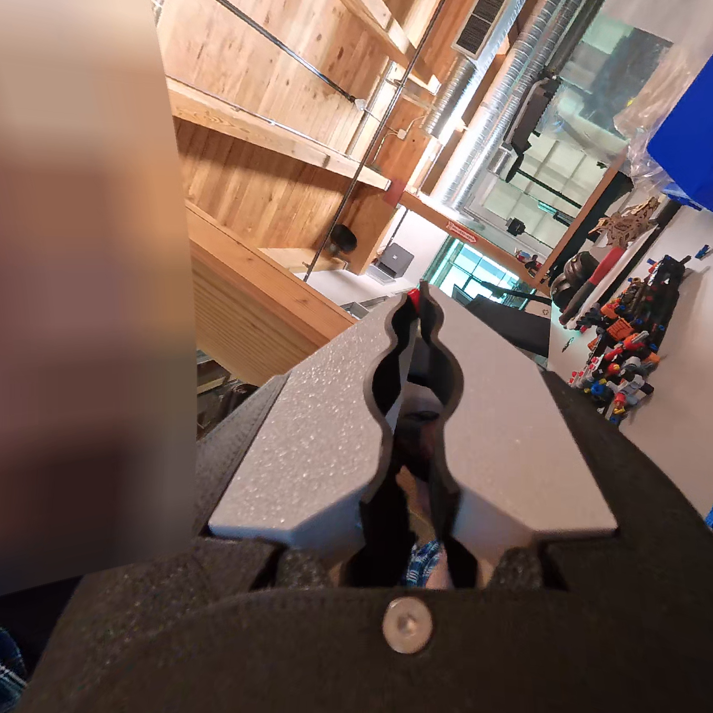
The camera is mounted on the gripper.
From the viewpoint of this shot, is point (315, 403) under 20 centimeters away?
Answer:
yep
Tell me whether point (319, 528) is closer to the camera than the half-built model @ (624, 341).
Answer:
yep
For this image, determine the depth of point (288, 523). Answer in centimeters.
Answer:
6.8
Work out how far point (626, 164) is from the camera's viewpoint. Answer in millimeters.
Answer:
1383
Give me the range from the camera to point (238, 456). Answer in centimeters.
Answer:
8.0
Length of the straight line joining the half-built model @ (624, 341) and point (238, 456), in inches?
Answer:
14.2
